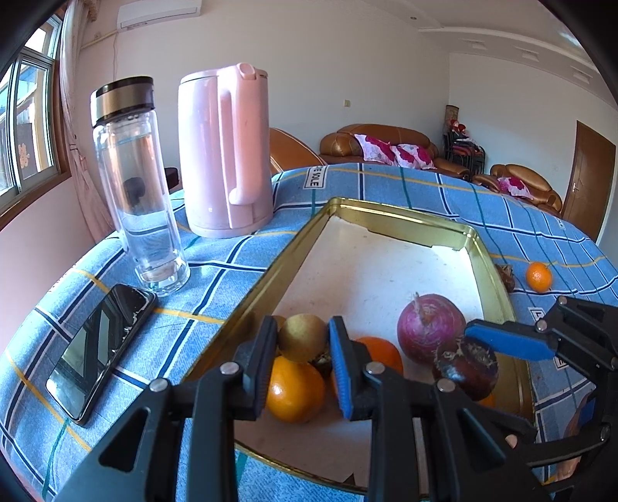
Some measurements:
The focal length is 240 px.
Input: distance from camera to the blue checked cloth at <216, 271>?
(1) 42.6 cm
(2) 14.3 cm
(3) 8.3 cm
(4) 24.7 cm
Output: 4
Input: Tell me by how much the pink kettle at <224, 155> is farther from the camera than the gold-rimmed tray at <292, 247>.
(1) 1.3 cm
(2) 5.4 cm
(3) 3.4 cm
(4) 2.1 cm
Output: 3
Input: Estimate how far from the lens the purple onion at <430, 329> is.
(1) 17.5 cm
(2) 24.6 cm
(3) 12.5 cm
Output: 3
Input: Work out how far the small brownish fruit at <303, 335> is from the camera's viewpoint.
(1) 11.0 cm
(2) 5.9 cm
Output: 1
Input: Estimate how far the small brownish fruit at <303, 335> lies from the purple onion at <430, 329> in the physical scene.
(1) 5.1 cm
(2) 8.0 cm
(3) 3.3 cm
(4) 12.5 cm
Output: 2
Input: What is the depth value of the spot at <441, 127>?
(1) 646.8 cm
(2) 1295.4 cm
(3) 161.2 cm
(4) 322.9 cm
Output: 4
